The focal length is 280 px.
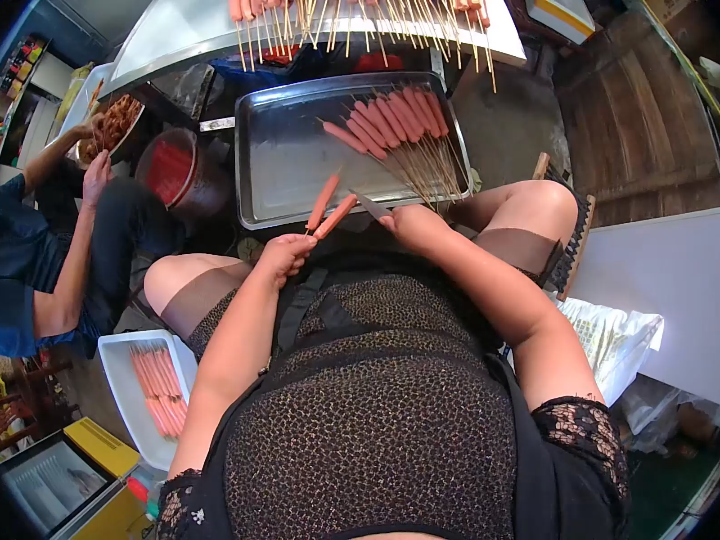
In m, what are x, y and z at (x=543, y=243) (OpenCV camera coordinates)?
(0.292, -0.040, 0.368)

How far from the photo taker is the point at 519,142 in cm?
80.6

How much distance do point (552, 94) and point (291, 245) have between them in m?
1.23

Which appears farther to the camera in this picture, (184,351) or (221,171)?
(221,171)

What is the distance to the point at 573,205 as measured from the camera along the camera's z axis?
35.6cm

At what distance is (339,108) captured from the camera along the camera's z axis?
0.52 metres

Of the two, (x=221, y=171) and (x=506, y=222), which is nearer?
(x=506, y=222)

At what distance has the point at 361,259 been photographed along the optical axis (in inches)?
22.40

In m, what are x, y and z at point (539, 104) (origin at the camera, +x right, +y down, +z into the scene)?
(0.737, -0.677, 0.807)

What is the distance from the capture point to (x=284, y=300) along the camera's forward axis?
17.54 inches

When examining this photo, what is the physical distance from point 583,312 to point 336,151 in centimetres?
74.6

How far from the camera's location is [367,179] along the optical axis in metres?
0.54

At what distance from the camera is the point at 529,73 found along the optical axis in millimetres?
795

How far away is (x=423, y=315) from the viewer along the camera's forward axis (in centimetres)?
35.1

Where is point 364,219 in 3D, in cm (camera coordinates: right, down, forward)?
(1.2, -12.7, 68.8)

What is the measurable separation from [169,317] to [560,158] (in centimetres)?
127.7

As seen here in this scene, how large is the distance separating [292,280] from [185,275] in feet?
0.65

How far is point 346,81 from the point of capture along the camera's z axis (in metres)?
0.52

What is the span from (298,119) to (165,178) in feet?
1.27

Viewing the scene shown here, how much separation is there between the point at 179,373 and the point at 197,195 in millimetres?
463
